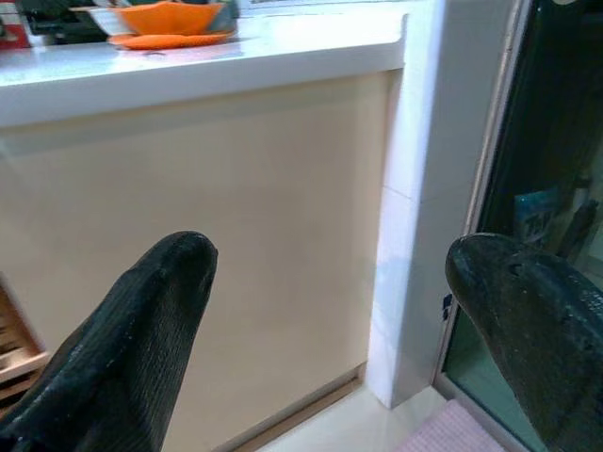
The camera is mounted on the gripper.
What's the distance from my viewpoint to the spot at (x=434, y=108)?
Its depth is about 0.523 m.
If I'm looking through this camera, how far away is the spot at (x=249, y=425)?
That's 0.798 m.
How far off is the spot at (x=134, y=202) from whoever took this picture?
It's roughly 0.435 m from the lens.
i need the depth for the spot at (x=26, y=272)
Maybe 0.409 m.
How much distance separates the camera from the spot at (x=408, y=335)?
The depth is 0.788 m.
